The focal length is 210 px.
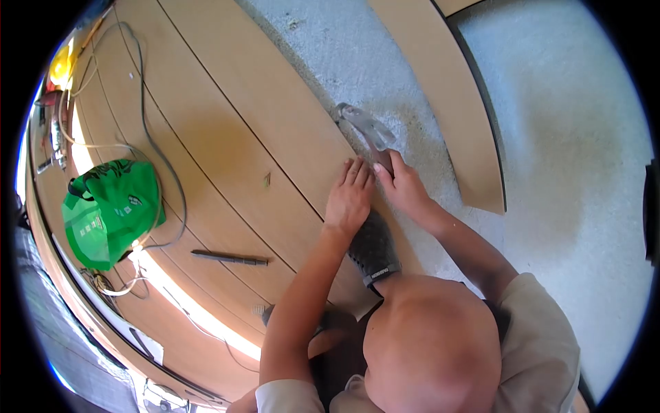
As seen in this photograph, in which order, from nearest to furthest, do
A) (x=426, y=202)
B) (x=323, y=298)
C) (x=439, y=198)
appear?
(x=323, y=298) → (x=426, y=202) → (x=439, y=198)

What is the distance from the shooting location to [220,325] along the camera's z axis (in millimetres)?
596

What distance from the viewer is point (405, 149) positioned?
0.485 m

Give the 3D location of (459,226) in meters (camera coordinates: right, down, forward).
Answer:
(0.242, 0.027, 0.370)

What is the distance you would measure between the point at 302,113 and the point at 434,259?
0.592 metres

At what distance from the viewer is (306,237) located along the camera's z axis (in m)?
0.516

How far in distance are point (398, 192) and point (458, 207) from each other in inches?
12.54

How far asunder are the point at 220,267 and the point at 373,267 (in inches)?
16.21

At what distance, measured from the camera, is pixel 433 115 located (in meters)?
0.452

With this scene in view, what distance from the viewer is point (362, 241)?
494 mm

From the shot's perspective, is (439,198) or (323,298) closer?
(323,298)

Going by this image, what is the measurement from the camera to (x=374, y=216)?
495 millimetres

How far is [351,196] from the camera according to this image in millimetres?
411

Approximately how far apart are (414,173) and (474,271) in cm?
23.4

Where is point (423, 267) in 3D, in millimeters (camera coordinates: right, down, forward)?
(281, 180, 639)

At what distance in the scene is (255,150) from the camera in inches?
16.29

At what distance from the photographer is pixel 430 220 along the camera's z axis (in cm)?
37.6

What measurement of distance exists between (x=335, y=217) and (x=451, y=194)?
370 mm

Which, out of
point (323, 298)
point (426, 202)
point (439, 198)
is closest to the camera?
point (323, 298)

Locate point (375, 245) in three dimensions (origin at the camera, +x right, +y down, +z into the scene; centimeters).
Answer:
(8.8, 7.7, 48.3)

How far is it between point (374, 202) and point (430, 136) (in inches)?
8.97

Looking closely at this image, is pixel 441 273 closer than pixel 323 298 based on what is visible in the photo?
No

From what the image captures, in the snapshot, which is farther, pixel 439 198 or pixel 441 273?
pixel 441 273
